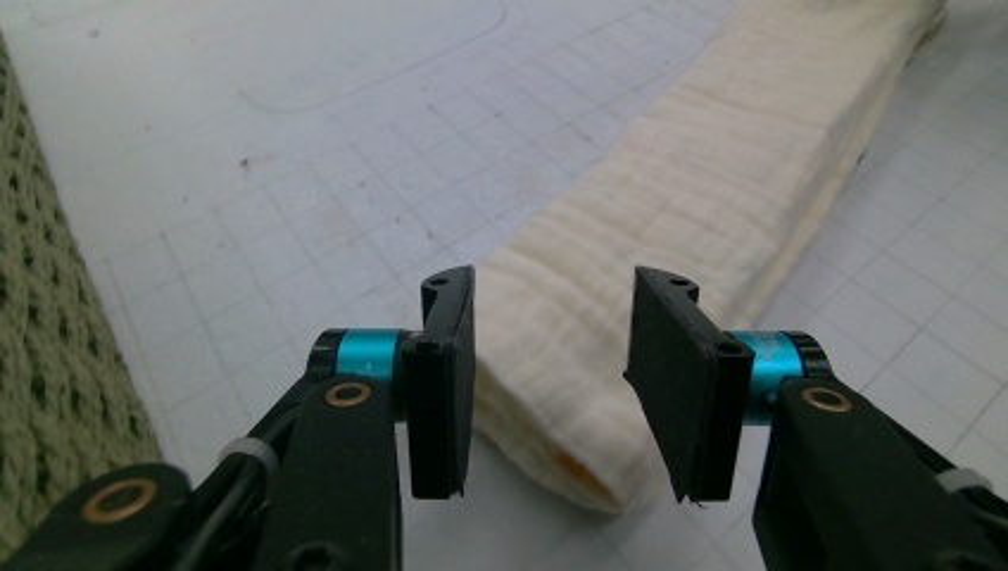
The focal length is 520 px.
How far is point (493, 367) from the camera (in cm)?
10.8
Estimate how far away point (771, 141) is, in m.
0.18
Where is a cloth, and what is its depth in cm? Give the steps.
Position in the image: (712, 179)
Opposite edges: (605, 157), (786, 271)
Apparent size = √((786 - 605)² + (271 - 157)²) = 214 px
Physical size ≈ 7.0 cm
Depth = focal length · physical size / apparent size = 520 · 7.0 / 214 = 17.0 cm
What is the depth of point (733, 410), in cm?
7.2
